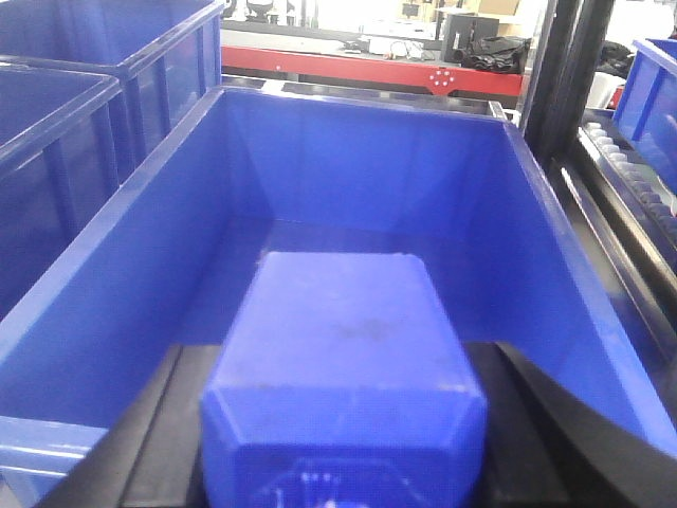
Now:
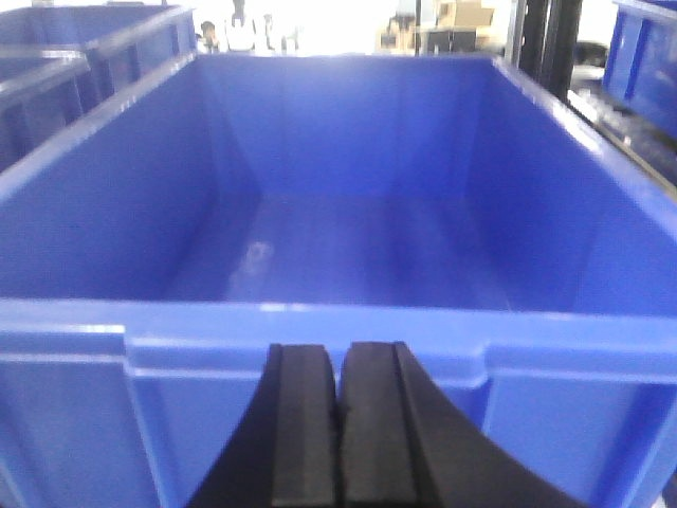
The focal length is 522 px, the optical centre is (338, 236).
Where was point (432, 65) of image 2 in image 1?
[446, 120]
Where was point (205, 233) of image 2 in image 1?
[219, 260]
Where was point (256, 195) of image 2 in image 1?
[268, 220]
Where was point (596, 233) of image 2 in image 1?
[568, 349]
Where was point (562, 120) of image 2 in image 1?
[556, 223]
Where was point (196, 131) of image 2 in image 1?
[218, 165]
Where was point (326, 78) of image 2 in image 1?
[345, 124]
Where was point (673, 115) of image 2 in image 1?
[674, 167]
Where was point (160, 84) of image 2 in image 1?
[190, 133]
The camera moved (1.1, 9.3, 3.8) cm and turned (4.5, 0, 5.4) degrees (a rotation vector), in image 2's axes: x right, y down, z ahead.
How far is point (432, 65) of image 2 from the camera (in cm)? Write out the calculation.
In image 1: (446, 120)
Lens distortion: small
Without the rotation = (446, 120) rotated by (-4.5, 0, -5.4) degrees = (435, 153)
Shift in y = 153 - 65 = 88 px
Pixels from centre = 153 - 236 = -83 px
Depth = (focal length · move down - pixels from centre · move ahead) / shift = (522 · 9.3 - (-83) · 3.8) / 88 = (4854.6 - (-315.4)) / 88 = 5170 / 88 = 58.8 cm
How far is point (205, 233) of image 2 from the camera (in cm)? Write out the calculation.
In image 1: (219, 260)
Lens distortion: small
Without the rotation = (219, 260) rotated by (-4.5, 0, -5.4) degrees = (223, 312)
Shift in y = 312 - 233 = 79 px
Pixels from centre = 312 - 236 = 76 px
Depth = (focal length · move down - pixels from centre · move ahead) / shift = (522 · 9.3 - 76 · 3.8) / 79 = (4854.6 - 288.8) / 79 = 4565.8 / 79 = 57.8 cm
